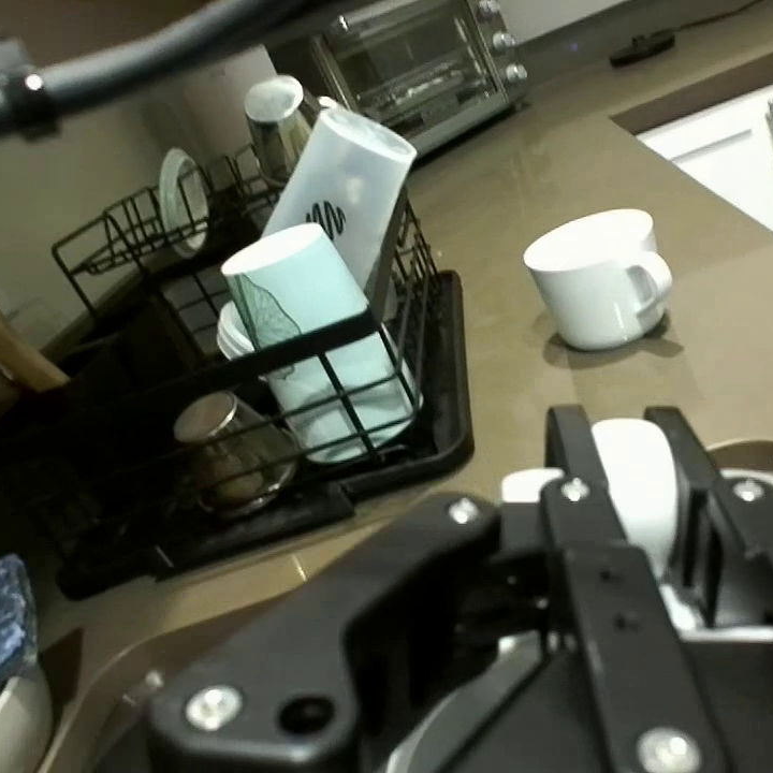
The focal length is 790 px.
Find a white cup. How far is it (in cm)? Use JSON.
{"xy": [600, 272], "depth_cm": 51.0}
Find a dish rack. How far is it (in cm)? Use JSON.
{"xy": [81, 460], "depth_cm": 48.5}
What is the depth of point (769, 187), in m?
1.41
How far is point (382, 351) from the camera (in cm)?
46.6
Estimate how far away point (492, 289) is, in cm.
75.7
